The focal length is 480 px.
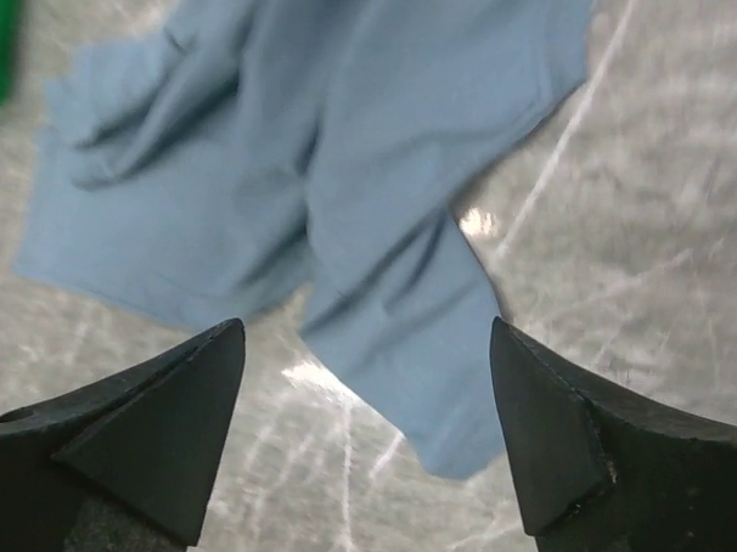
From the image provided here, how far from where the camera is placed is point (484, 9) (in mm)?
282

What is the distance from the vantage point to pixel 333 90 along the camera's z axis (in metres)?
0.283

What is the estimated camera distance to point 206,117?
1.190 feet

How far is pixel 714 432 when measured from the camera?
0.063 meters

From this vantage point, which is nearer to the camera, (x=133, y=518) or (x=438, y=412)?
(x=133, y=518)

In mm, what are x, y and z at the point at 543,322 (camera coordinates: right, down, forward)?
(98, 26, 265)

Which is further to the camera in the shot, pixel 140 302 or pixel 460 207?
pixel 140 302

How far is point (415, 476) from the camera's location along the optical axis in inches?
11.54

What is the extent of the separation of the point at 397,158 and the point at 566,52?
0.112 m

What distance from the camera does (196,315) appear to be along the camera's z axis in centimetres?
36.5

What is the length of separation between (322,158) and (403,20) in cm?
10.8

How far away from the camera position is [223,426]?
131mm

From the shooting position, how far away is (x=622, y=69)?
0.252m

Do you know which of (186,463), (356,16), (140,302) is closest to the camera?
(186,463)

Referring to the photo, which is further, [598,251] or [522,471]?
[598,251]

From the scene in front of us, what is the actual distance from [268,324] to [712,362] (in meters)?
0.265

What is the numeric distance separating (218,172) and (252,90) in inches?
3.54

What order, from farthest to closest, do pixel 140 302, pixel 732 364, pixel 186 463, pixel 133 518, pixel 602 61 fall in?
1. pixel 140 302
2. pixel 602 61
3. pixel 732 364
4. pixel 186 463
5. pixel 133 518

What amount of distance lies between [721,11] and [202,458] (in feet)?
1.003

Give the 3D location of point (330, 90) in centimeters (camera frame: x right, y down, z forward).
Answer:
(-2.3, -11.1, 28.7)

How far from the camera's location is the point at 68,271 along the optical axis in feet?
1.393

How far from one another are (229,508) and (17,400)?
25.2 cm

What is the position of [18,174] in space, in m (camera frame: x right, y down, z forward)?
(-0.331, -0.096, 0.457)
